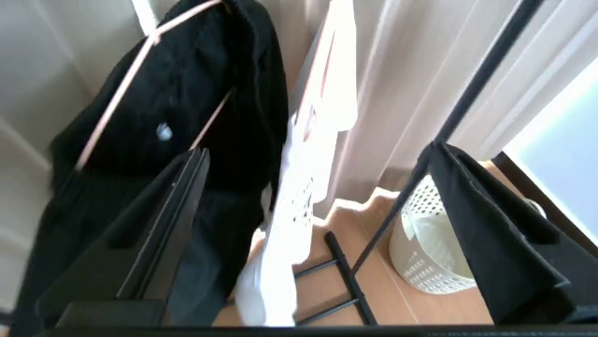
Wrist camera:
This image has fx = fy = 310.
The point at (355, 281) appears at a camera distance of 114 cm.
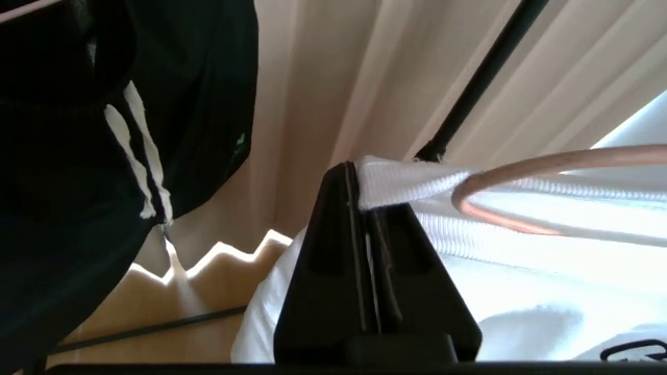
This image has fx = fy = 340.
The point at (38, 270) appears at a camera distance of 27 cm.
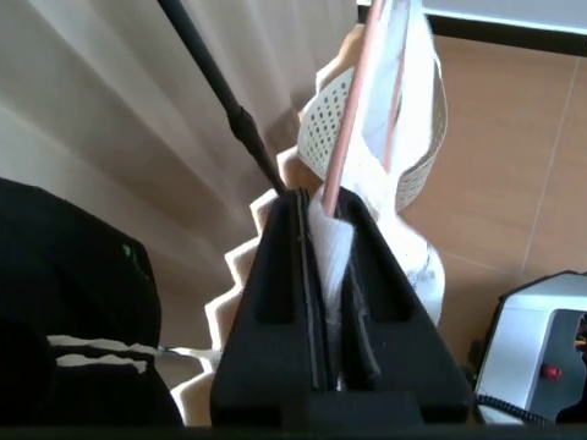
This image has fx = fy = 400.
The point at (548, 93) appears at a camera distance of 130 cm.
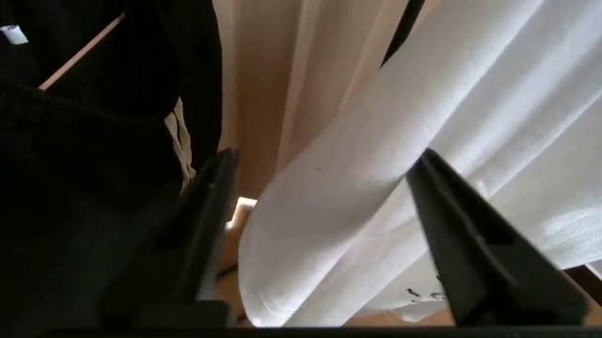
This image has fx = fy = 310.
The point at (346, 69) appears at a camera distance of 80 cm.
